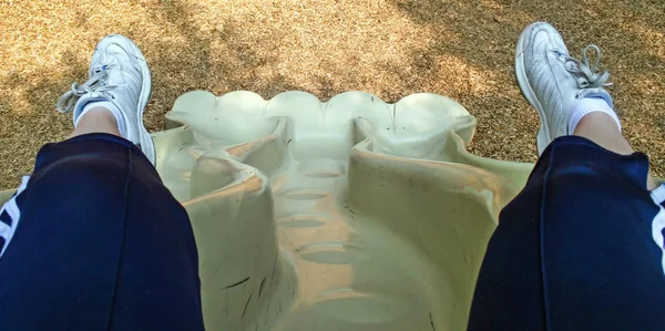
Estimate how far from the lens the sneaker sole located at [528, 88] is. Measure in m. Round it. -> 1.7 m
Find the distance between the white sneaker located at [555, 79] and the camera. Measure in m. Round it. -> 1.7 m
